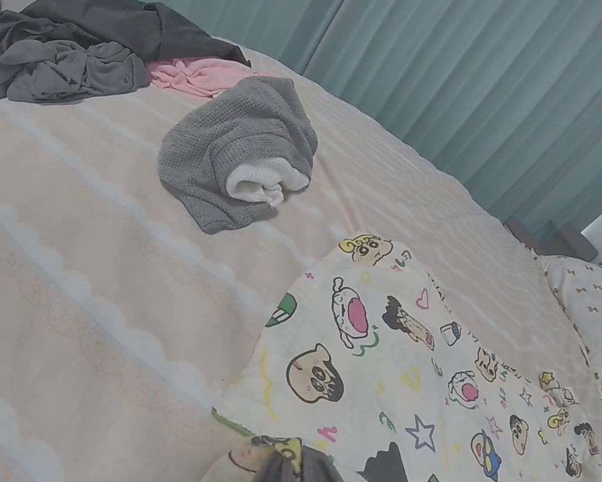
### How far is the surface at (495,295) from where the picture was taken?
roughly 457 millimetres

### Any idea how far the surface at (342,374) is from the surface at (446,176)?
roughly 1064 millimetres

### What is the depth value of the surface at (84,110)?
roughly 282 millimetres

